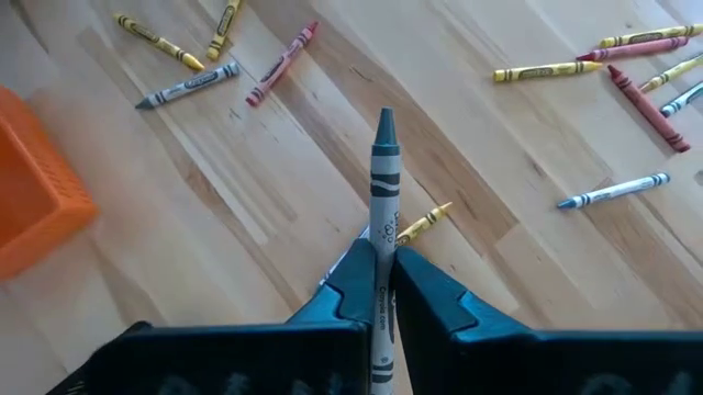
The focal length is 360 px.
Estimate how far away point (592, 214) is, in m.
0.288
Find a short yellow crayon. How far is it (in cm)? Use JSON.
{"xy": [227, 18], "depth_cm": 30.7}
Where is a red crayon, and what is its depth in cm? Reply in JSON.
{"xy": [674, 138], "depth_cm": 28.9}
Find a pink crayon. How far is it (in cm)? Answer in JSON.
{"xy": [660, 45], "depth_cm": 29.7}
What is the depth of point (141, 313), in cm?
28.2
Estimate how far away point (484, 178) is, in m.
0.292
